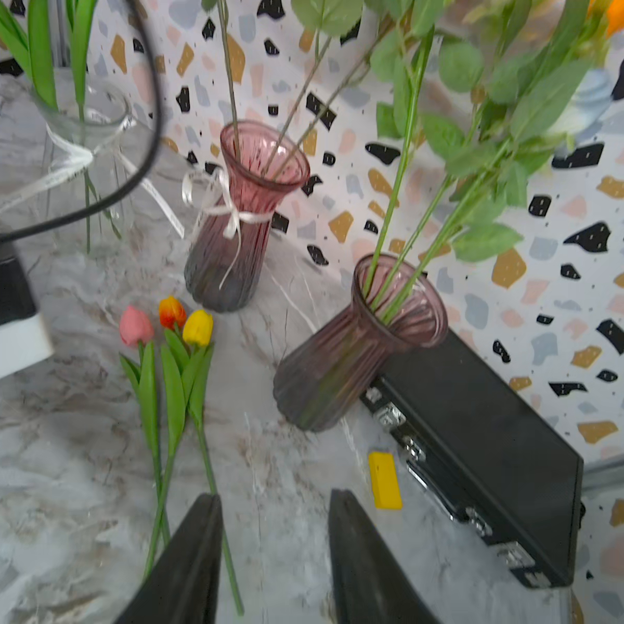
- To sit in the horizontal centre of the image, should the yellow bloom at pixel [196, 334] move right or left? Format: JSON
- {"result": "right"}
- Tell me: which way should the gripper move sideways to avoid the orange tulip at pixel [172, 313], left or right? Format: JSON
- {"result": "right"}
